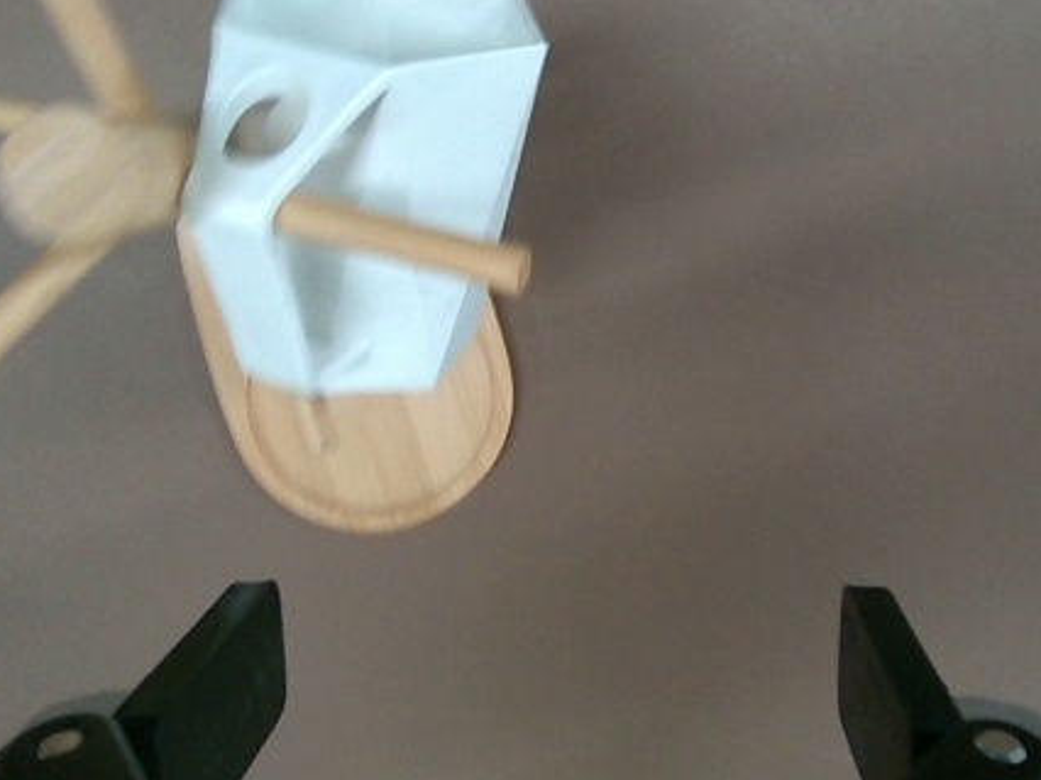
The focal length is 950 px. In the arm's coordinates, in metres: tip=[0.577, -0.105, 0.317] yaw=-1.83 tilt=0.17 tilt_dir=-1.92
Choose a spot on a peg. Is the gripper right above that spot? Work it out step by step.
Peg: at (416, 250)
Spot straight below the gripper: (494, 348)
Offset right in the picture ≈ -0.024 m
Offset up in the picture ≈ 0.066 m
Picture right, in the arm's axes = (cos(yaw), sin(yaw)) = (cos(-1.83), sin(-1.83)) = (-0.256, -0.967)
Picture up, in the arm's axes = (-sin(yaw), cos(yaw)) = (0.967, -0.256)
Move = offset right * picture right + offset up * picture up = -0.024 * (-0.256, -0.967) + 0.066 * (0.967, -0.256) = (0.070, 0.006) m
Goal = tip + move = (0.577, -0.105) + (0.070, 0.006) = (0.647, -0.099) m
Length of the move = sqrt(0.070^2 + 0.006^2) = 0.070 m
Lined up (within 0.02 m)? 0.070 >= 0.02, so no
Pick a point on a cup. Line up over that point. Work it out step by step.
Cup: at (394, 128)
Spot straight below the gripper: (494, 348)
Offset right in the picture ≈ -0.029 m
Offset up in the picture ≈ 0.093 m
Picture right, in the arm's axes = (cos(yaw), sin(yaw)) = (cos(-1.83), sin(-1.83)) = (-0.256, -0.967)
Picture up, in the arm's axes = (-sin(yaw), cos(yaw)) = (0.967, -0.256)
Move = offset right * picture right + offset up * picture up = -0.029 * (-0.256, -0.967) + 0.093 * (0.967, -0.256) = (0.097, 0.004) m
Goal = tip + move = (0.577, -0.105) + (0.097, 0.004) = (0.674, -0.101) m
Length of the move = sqrt(0.097^2 + 0.004^2) = 0.097 m
Already lined up (within 0.02 m)? 0.097 >= 0.02, so no
